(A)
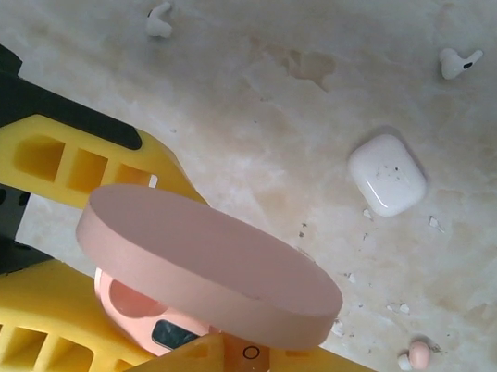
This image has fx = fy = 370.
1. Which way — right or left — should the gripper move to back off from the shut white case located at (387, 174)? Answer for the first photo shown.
left
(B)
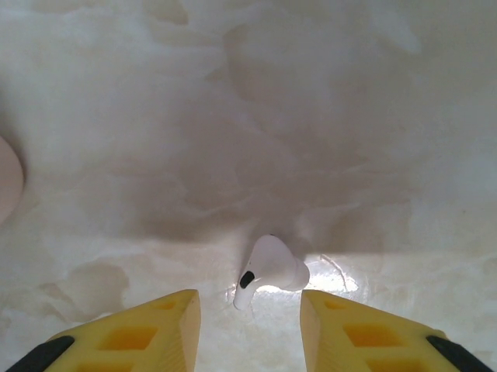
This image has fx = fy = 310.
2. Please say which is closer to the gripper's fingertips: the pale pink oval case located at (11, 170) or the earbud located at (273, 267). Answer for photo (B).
earbud
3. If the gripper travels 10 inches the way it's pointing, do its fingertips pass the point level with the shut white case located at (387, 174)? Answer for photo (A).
Yes.
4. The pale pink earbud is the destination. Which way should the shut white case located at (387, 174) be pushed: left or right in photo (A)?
left
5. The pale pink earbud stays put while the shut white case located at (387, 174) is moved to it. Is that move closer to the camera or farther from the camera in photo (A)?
closer
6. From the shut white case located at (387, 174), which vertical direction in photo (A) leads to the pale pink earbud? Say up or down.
down
